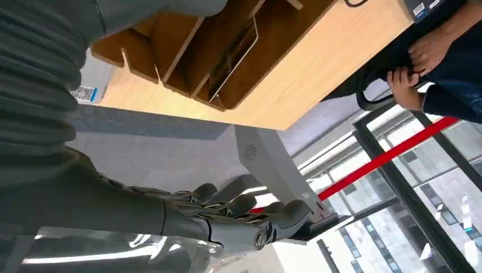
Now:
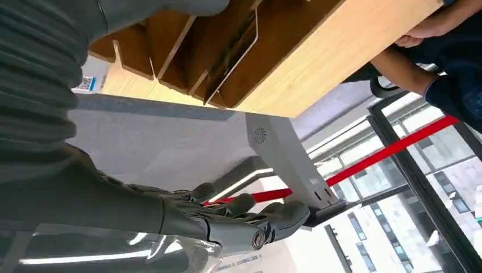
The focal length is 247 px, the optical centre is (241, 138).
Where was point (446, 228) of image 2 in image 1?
[438, 241]
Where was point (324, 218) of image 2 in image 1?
[318, 232]
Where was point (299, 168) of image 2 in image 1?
[291, 182]
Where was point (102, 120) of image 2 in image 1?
[90, 141]
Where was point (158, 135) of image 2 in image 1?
[148, 155]
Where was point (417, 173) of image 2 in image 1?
[405, 186]
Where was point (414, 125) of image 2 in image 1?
[398, 140]
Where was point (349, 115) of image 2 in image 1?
[336, 131]
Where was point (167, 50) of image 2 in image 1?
[173, 55]
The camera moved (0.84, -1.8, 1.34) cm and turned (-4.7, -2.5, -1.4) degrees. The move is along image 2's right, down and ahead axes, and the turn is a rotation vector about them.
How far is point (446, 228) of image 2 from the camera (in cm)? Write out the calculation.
In image 1: (438, 241)
Lens distortion: small
Without the rotation = (438, 241) rotated by (4.7, 2.5, 1.4) degrees = (447, 226)
Disparity in y = 226 - 228 = -2 px, too small to triangulate
Depth ≈ 212.5 cm
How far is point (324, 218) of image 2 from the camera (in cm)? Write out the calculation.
In image 1: (318, 232)
Lens distortion: small
Without the rotation = (318, 232) rotated by (4.7, 2.5, 1.4) degrees = (326, 213)
Disparity in y = 213 - 218 = -5 px, too small to triangulate
Depth ≈ 101.9 cm
